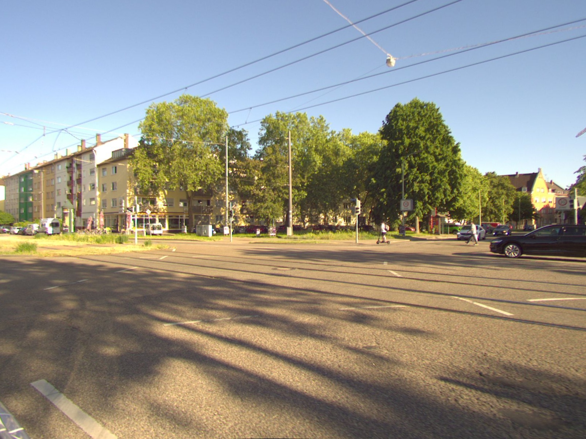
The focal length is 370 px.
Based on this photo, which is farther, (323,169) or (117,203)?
(117,203)

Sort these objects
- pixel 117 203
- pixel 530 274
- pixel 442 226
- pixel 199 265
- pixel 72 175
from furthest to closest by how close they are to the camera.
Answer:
pixel 72 175, pixel 117 203, pixel 442 226, pixel 199 265, pixel 530 274

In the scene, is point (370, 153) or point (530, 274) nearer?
point (530, 274)

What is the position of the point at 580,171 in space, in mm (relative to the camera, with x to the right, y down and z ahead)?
(60422, -9893, 79970)

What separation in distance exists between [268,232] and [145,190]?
971 inches

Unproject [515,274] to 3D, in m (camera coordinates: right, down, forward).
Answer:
(6.13, 1.48, 10.38)

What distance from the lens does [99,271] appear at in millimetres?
11212

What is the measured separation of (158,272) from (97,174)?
214 ft

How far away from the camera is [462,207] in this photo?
48035 mm

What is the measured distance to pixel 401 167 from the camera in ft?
142

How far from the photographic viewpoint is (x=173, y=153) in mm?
58542

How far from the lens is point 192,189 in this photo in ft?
174

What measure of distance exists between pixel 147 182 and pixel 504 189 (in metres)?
70.1

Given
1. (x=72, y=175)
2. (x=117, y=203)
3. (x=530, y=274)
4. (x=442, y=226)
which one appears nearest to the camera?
(x=530, y=274)

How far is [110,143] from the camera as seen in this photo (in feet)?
225

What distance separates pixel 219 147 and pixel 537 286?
172ft

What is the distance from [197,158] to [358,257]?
2088 inches

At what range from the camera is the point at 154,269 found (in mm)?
12035

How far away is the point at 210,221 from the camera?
67688mm

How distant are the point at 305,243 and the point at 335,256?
12622 millimetres

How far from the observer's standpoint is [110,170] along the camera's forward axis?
6387 centimetres

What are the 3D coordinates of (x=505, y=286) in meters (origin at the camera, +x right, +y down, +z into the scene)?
(4.63, 1.43, 8.20)
